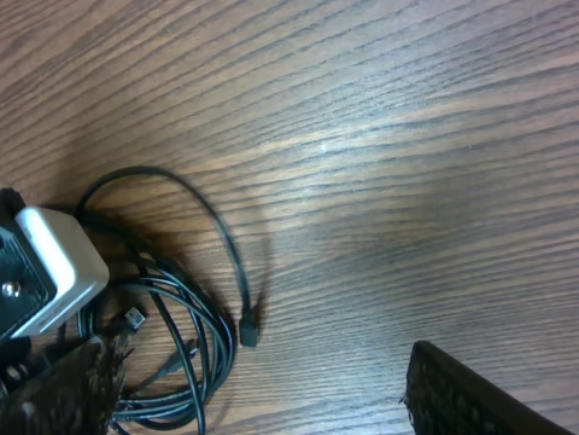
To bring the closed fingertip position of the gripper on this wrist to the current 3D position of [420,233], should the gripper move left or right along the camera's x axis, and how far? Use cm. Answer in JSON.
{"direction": "right", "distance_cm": 7.7}

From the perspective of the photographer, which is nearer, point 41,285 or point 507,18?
point 41,285

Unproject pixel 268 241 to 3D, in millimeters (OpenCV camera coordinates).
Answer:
(-13, 14, 240)

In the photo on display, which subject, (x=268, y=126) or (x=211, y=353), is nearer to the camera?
(x=268, y=126)

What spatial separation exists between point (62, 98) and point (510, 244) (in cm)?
29.2

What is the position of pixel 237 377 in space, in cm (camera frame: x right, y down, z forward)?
(-3.5, 10.7, 26.0)

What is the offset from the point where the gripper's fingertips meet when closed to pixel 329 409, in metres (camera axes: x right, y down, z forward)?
(0.030, 0.086, 0.153)

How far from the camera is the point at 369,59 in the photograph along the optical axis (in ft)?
0.692

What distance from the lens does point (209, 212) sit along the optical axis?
0.246 m

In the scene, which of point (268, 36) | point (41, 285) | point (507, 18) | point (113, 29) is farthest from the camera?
point (113, 29)

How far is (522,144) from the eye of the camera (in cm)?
20.1

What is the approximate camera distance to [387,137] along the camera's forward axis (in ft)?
0.705

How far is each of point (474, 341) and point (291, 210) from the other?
0.411 ft

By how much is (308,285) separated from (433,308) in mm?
72

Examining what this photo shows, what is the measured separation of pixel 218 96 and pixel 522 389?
0.238 metres

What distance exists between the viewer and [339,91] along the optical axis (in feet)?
0.712

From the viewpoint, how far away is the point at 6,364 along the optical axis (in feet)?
0.576

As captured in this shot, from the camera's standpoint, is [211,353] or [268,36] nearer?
[268,36]

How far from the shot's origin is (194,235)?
0.251 meters

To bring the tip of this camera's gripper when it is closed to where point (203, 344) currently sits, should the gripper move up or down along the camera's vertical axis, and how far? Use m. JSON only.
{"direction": "down", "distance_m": 0.048}

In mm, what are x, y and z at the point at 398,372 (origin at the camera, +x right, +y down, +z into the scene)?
(64, 91, 234)

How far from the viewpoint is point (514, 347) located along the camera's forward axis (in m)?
0.217

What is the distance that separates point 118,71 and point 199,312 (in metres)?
0.162

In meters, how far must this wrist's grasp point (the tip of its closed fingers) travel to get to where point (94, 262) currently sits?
0.120

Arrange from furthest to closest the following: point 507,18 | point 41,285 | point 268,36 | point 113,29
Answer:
point 113,29 > point 268,36 > point 507,18 > point 41,285

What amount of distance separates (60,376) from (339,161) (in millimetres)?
179

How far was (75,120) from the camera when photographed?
0.259 metres
